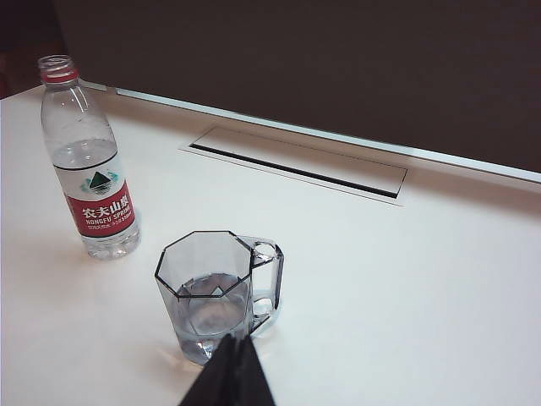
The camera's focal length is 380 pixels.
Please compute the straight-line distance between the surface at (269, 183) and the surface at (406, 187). 21 cm.
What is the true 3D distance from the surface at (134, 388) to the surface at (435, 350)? 28 cm.
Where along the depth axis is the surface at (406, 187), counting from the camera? 60 cm.
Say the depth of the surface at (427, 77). 59 cm.
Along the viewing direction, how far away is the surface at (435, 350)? 37 cm.
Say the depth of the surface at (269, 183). 61 cm.
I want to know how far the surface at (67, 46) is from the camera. 88 cm.
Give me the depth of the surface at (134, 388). 34 cm.
